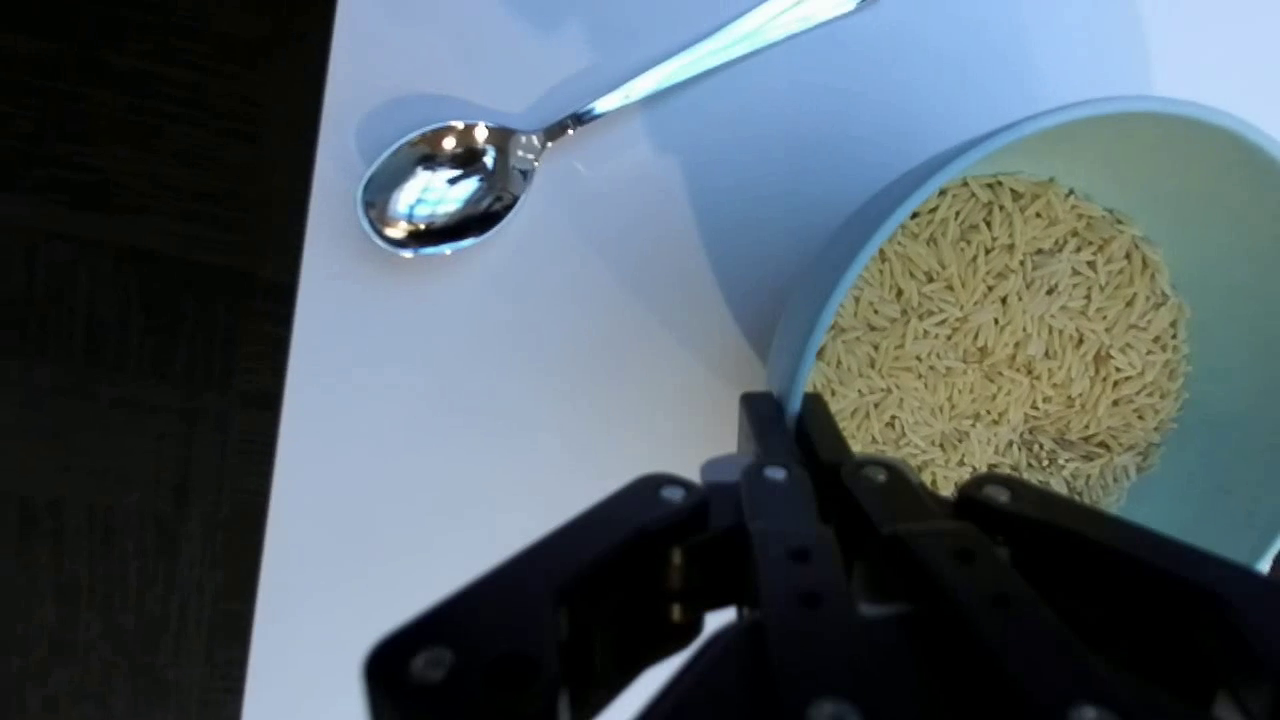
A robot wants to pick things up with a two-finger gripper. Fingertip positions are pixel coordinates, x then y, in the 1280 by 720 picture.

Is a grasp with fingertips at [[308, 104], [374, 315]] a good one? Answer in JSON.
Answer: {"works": false, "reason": "slips"}

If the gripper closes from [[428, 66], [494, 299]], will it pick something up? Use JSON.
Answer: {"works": true}

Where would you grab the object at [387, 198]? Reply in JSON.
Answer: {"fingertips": [[419, 61], [515, 294]]}

